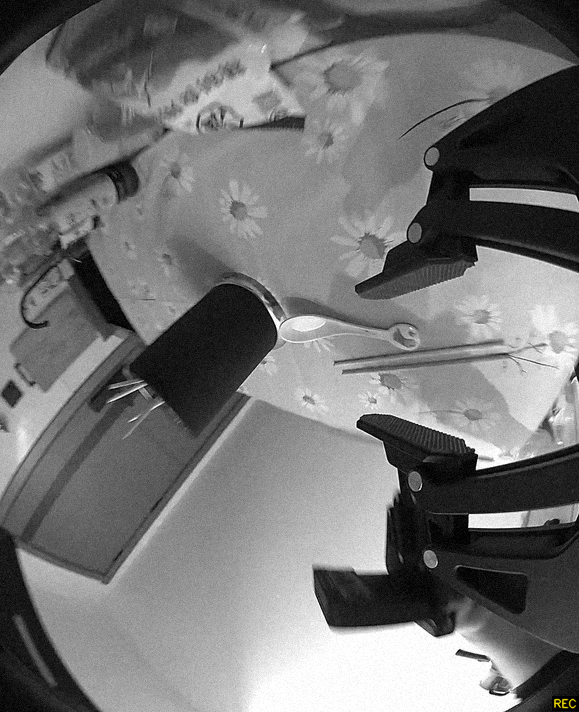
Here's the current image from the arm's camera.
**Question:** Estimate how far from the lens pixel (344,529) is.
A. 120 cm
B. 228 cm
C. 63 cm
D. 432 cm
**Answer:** A

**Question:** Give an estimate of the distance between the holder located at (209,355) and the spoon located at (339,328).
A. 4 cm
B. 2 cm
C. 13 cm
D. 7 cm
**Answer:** C

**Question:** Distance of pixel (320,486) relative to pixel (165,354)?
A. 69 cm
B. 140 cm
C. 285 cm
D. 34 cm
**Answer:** B

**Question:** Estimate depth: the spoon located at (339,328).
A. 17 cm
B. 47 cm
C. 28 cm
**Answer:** C

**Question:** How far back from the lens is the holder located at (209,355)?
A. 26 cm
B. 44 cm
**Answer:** A

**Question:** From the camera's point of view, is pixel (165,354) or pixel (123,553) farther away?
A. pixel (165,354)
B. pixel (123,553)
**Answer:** B

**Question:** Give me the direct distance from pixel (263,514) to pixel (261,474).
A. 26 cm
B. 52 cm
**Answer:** A

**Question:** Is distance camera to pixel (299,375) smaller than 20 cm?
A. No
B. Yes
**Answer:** A

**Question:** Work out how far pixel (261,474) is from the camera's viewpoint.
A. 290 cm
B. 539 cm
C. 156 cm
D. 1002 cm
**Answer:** C

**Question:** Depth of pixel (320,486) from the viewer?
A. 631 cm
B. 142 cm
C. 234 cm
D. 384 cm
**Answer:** B

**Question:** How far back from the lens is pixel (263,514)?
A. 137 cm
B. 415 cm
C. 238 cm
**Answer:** A

